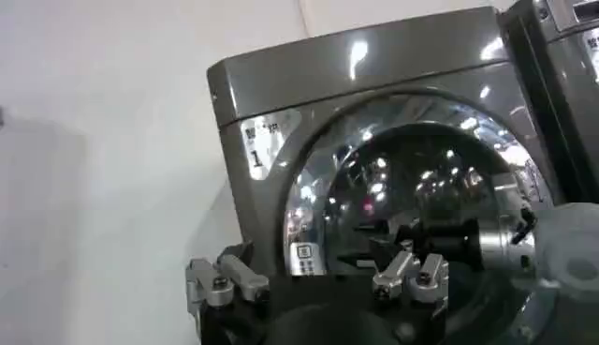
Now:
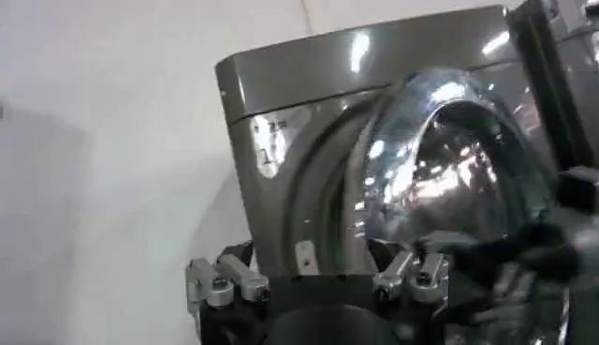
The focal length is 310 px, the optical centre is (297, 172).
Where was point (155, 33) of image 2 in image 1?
[153, 39]
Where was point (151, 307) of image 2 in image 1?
[149, 312]
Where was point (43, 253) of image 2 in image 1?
[42, 259]
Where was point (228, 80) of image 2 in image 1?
[219, 84]
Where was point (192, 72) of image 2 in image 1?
[190, 78]
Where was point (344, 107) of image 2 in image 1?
[336, 109]
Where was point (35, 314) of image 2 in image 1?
[33, 320]
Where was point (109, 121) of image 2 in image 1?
[108, 127]
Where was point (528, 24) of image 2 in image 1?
[519, 25]
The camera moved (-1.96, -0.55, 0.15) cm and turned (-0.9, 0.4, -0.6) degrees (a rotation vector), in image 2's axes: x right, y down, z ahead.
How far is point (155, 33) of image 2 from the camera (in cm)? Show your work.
Match in image 1: (153, 39)
Lens distortion: small
With the camera's turn undone = (153, 39) rotated by (0.9, -0.4, 0.6) degrees = (151, 31)
Parallax in x = 151 - 155 = -4 px, too small to triangulate
Depth ~ 136.3 cm
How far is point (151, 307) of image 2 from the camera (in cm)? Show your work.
Match in image 1: (149, 312)
Lens distortion: small
With the camera's turn undone = (149, 312) rotated by (0.9, -0.4, 0.6) degrees = (146, 305)
Parallax in x = 146 - 151 = -5 px, too small to triangulate
Depth ~ 122.5 cm
